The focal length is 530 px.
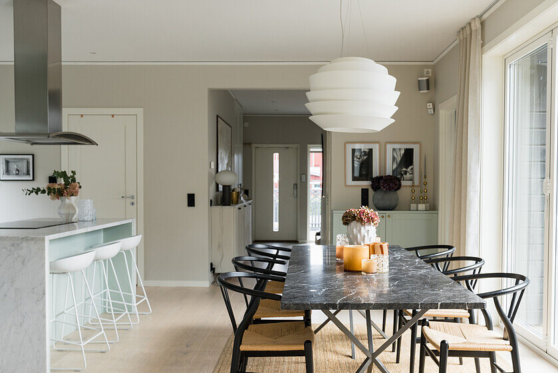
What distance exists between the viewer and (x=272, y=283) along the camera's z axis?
13.5 feet

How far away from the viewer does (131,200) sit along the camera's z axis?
21.4 feet

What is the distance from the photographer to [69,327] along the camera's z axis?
4.37 m

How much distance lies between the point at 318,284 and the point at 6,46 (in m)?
4.78

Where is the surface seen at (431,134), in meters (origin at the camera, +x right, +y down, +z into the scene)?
(1.82, -0.62, 6.25)

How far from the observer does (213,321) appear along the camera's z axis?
481 cm

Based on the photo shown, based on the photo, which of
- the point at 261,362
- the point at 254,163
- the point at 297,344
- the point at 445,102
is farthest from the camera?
the point at 254,163

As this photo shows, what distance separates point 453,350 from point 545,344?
1658 mm

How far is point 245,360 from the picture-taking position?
3.10 meters

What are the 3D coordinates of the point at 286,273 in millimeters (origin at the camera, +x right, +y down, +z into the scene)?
(46, 495, 3004)

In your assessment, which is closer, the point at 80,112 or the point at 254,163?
the point at 80,112

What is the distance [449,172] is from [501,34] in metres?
2.05

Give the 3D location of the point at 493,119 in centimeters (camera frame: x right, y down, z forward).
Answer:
(183, -57, 450)

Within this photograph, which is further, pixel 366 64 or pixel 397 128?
pixel 397 128

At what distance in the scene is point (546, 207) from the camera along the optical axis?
365 centimetres

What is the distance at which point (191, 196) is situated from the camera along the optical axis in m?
6.45

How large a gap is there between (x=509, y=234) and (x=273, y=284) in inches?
80.7

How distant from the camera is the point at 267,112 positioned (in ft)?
36.0

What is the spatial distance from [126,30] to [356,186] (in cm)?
308

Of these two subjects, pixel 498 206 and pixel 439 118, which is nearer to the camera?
pixel 498 206

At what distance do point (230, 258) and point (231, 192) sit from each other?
98 cm

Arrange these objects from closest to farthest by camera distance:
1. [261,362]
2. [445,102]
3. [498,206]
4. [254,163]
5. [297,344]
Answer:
[297,344], [261,362], [498,206], [445,102], [254,163]

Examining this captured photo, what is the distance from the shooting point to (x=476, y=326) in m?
2.88
